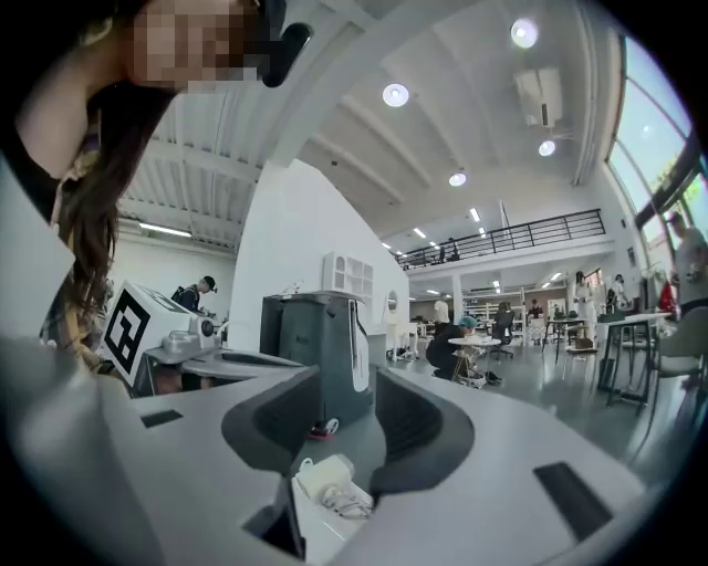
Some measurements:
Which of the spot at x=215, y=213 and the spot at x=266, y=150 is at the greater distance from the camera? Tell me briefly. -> Farther: the spot at x=215, y=213
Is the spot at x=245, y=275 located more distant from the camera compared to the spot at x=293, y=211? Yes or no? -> No.
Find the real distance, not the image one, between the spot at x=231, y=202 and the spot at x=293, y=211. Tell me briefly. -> 1.13 metres
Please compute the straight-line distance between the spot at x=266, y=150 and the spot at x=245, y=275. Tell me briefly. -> Looks like 1.43 metres.
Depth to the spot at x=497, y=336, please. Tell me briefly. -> Maybe 2.61 metres.
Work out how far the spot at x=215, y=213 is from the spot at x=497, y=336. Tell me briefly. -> About 5.87 metres, straight-line.
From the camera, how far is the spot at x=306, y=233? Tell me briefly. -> Looks like 2.41 metres.
